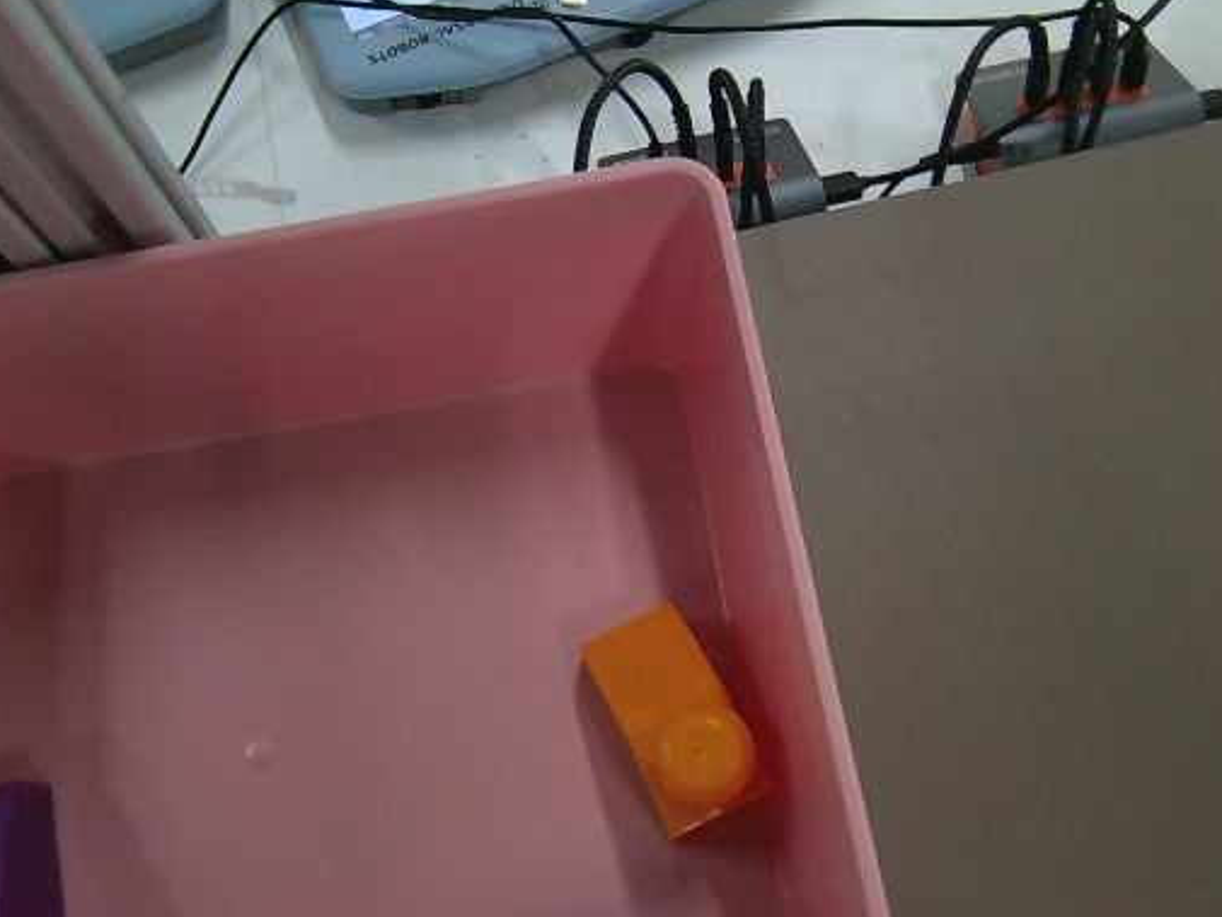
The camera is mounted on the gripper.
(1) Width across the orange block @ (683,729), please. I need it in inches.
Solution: My estimate is 1.2 inches.
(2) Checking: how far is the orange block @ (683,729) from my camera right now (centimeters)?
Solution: Roughly 29.0 centimeters from the viewpoint.
